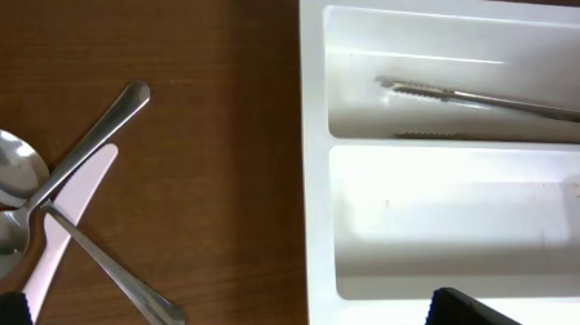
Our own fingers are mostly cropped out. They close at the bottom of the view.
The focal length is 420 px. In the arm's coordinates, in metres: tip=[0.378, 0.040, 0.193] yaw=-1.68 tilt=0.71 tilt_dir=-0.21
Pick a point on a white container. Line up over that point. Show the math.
White container: at (505, 221)
Where the gripper would land: (203, 284)
Offset right in the picture: about 0.235 m
Offset up in the picture: about 0.049 m
Picture right, in the arm's axes = (cos(yaw), sin(yaw)) = (cos(-1.68), sin(-1.68)) = (-0.109, -0.994)
Picture up, in the arm's axes = (-sin(yaw), cos(yaw)) = (0.994, -0.109)
Move = offset right * picture right + offset up * picture up = 0.235 * (-0.109, -0.994) + 0.049 * (0.994, -0.109) = (0.023, -0.239) m
Target = tip + move = (0.378, 0.040) + (0.023, -0.239) = (0.401, -0.199) m
Length of the move = sqrt(0.023^2 + (-0.239)^2) = 0.240 m
Lined up before the move (within 0.02 m)? 0.240 >= 0.02, so no
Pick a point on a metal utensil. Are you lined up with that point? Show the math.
Metal utensil: at (8, 169)
Where the gripper would land: (203, 284)
Offset right in the picture: about -0.134 m
Offset up in the picture: about 0.075 m
Picture right, in the arm's axes = (cos(yaw), sin(yaw)) = (cos(-1.68), sin(-1.68)) = (-0.109, -0.994)
Picture up, in the arm's axes = (-sin(yaw), cos(yaw)) = (0.994, -0.109)
Move = offset right * picture right + offset up * picture up = -0.134 * (-0.109, -0.994) + 0.075 * (0.994, -0.109) = (0.089, 0.125) m
Target = tip + move = (0.378, 0.040) + (0.089, 0.125) = (0.467, 0.165) m
Length of the move = sqrt(0.089^2 + 0.125^2) = 0.153 m
Lined up (within 0.02 m)? 0.153 >= 0.02, so no
